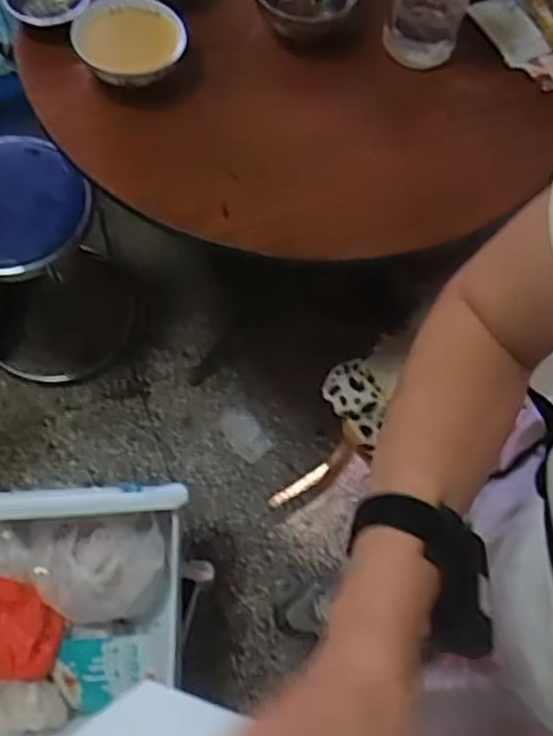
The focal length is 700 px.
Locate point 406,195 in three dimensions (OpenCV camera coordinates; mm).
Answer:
(170, -227, 919)

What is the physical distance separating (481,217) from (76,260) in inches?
34.65

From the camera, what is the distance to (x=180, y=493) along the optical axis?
1123 mm

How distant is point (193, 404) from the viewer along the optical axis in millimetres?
1535

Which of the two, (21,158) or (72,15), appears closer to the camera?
(72,15)

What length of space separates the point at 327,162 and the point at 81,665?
2.893 feet

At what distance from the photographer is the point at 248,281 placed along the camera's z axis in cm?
158.3

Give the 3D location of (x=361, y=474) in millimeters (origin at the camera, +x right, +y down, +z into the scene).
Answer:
(175, 220, 1484)

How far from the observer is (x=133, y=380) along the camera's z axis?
1558 millimetres

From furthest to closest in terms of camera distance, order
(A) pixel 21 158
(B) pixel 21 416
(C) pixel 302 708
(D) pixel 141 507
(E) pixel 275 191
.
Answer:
(B) pixel 21 416, (A) pixel 21 158, (D) pixel 141 507, (E) pixel 275 191, (C) pixel 302 708

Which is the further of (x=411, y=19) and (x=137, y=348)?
(x=137, y=348)

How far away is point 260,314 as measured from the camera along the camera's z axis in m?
1.59

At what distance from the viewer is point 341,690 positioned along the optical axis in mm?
341

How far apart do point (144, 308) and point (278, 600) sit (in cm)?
67.4

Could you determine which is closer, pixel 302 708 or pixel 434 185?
pixel 302 708

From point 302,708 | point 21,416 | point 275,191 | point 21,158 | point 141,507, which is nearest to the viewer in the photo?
point 302,708

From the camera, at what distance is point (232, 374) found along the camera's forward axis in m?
1.56

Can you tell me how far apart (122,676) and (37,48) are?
95.9 centimetres

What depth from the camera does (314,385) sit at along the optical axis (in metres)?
1.55

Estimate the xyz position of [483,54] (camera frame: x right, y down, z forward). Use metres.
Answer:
(0.297, -0.450, 1.000)

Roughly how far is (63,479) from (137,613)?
0.41m

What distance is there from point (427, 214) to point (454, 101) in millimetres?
201

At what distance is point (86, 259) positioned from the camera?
4.864 feet
